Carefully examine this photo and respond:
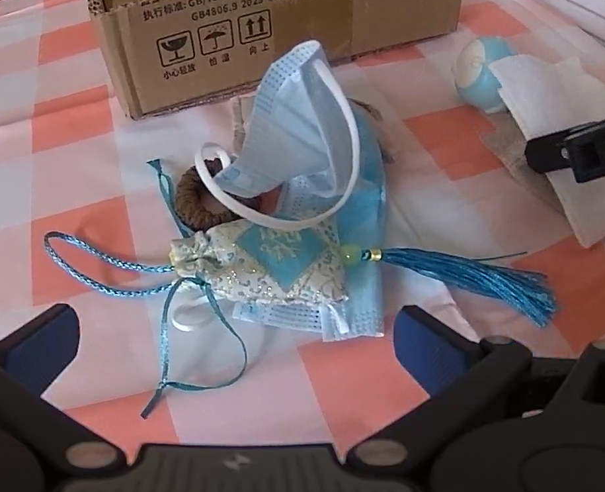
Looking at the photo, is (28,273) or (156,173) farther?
(156,173)

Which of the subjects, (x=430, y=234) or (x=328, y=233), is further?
(x=430, y=234)

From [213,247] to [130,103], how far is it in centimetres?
12.7

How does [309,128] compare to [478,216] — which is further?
[478,216]

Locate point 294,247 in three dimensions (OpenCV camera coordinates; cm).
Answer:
(-0.3, 0.1, 19.6)

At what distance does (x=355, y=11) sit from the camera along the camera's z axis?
0.287 meters

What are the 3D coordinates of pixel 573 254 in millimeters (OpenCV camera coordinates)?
(138, 8, 223)

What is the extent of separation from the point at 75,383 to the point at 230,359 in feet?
0.221

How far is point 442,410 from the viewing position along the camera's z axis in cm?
7.5

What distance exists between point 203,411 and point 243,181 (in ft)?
0.296

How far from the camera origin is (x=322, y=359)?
0.196 meters

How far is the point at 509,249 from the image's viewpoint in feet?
0.748

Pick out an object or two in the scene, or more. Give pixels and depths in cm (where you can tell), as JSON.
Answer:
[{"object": "blue face mask", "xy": [302, 125], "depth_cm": 17.1}, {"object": "tasselled sachet", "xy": [275, 261], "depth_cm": 19.3}, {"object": "brown hair tie", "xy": [200, 205]}, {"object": "cardboard box", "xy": [294, 39]}]

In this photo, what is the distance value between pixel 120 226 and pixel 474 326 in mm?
177

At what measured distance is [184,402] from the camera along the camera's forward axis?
18.5 cm

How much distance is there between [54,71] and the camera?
1.060ft

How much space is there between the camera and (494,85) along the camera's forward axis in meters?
0.262

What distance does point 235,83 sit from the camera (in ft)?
0.957
